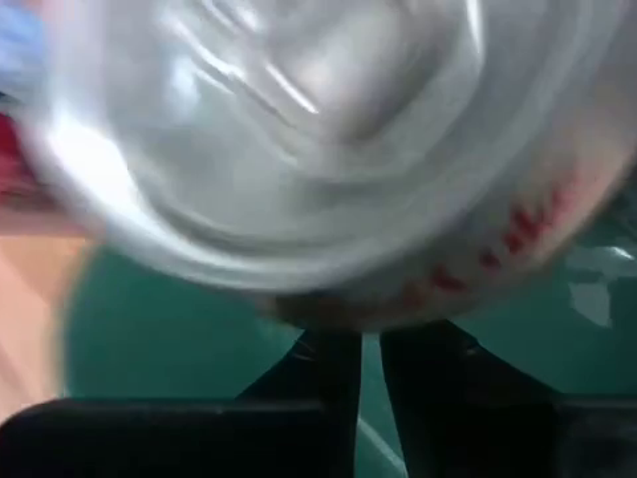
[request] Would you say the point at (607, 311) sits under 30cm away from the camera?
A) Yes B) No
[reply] A
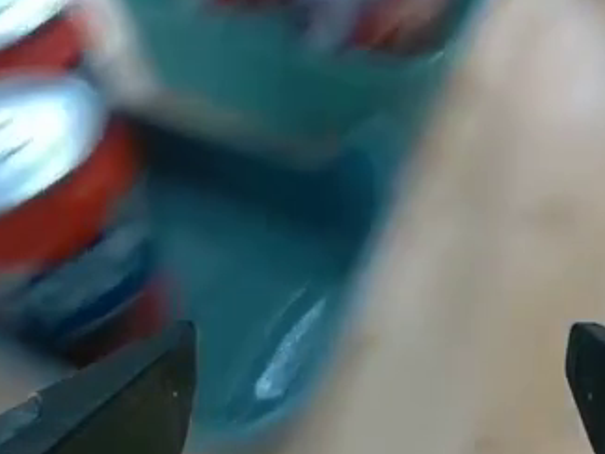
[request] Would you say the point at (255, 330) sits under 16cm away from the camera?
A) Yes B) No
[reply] B
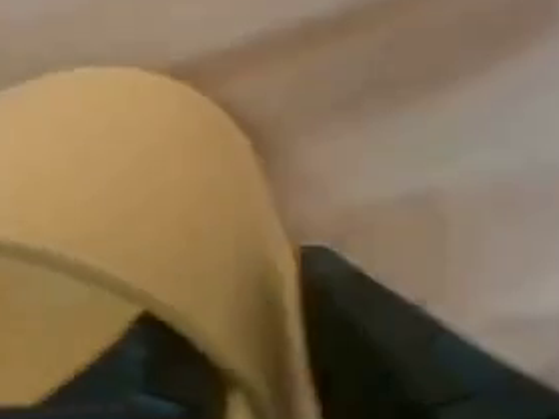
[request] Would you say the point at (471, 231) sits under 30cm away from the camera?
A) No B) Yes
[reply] B
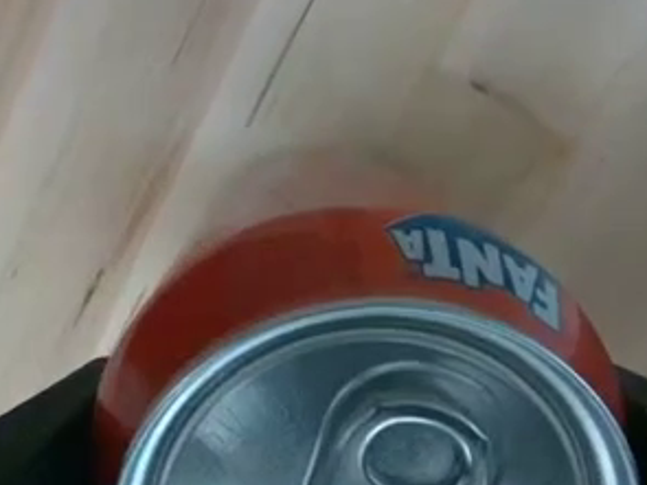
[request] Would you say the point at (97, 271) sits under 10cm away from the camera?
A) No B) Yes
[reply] A
